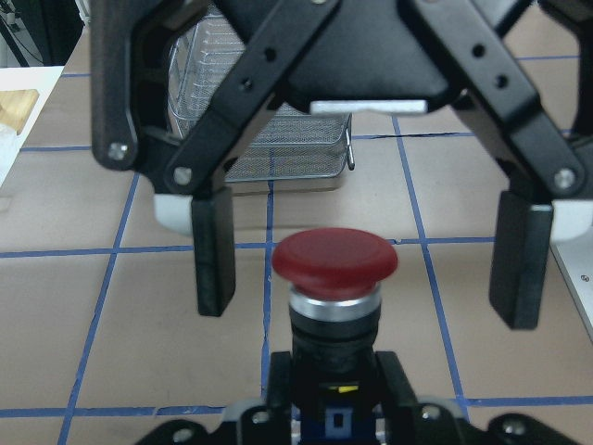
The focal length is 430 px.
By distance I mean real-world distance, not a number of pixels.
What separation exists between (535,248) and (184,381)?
20.07 inches

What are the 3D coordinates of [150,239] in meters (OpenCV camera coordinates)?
(-0.234, 0.024, 0.677)

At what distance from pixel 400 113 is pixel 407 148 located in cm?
70.5

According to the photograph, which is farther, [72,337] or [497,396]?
[72,337]

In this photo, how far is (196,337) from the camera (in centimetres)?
57.7

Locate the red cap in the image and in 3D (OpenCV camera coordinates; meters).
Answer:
[333, 265], at (0.009, 0.012, 0.119)

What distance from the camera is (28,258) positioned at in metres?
0.662

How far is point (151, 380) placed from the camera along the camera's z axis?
0.544 metres

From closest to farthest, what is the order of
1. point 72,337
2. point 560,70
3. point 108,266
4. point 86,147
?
point 72,337 < point 108,266 < point 86,147 < point 560,70

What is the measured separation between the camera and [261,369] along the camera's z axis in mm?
550

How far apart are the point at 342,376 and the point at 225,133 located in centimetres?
8.0

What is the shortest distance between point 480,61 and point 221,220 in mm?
83

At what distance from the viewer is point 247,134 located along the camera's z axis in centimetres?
11.9

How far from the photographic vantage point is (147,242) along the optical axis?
674 millimetres

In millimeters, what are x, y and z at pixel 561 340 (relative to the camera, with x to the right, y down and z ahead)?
(343, 153, 562)

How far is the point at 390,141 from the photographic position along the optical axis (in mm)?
800

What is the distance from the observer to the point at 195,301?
0.611 meters

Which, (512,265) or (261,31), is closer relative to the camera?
(261,31)
